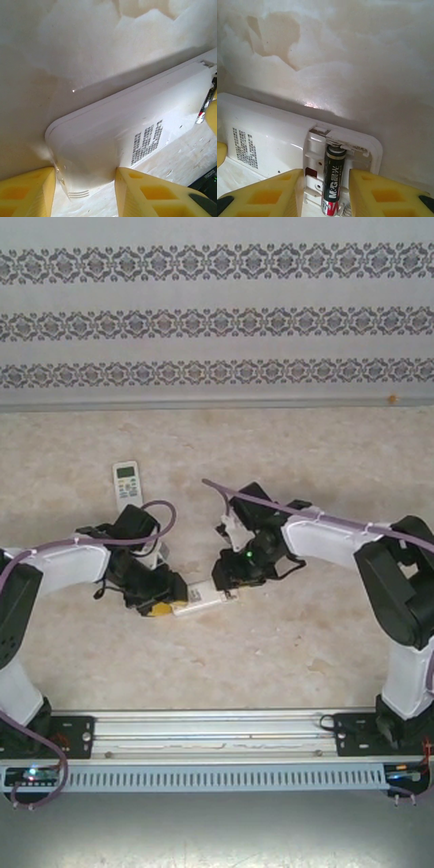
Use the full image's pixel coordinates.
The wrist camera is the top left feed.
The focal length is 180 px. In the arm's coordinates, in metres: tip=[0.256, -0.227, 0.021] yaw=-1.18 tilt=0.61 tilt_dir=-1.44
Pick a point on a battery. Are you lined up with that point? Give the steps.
Battery: pixel (208, 101)
Going straight down, the gripper lands at: (84, 175)
Offset right in the image ≈ 0.086 m
Offset up in the image ≈ 0.022 m
Image right, in the arm's axes = (cos(yaw), sin(yaw)) = (cos(-1.18), sin(-1.18)) = (0.381, -0.925)
Image up, in the arm's axes = (-sin(yaw), cos(yaw)) = (0.925, 0.381)
Move = offset right * image right + offset up * image up = 0.086 * (0.381, -0.925) + 0.022 * (0.925, 0.381) = (0.053, -0.071) m
Goal = tip + move = (0.256, -0.227) + (0.053, -0.071) = (0.309, -0.298) m
Distance to move = sqrt(0.053^2 + (-0.071)^2) = 0.089 m
Lined up (within 0.02 m)? 0.089 >= 0.02, so no
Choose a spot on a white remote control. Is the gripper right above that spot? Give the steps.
White remote control: pixel (131, 122)
Going straight down, the gripper lands at: (84, 175)
Offset right in the image ≈ 0.018 m
Offset up in the image ≈ 0.033 m
Image right, in the arm's axes = (cos(yaw), sin(yaw)) = (cos(-1.18), sin(-1.18)) = (0.381, -0.925)
Image up, in the arm's axes = (-sin(yaw), cos(yaw)) = (0.925, 0.381)
Move = offset right * image right + offset up * image up = 0.018 * (0.381, -0.925) + 0.033 * (0.925, 0.381) = (0.037, -0.004) m
Goal = tip + move = (0.256, -0.227) + (0.037, -0.004) = (0.293, -0.231) m
Distance to move = sqrt(0.037^2 + (-0.004)^2) = 0.037 m
Lined up (within 0.02 m)? 0.037 >= 0.02, so no
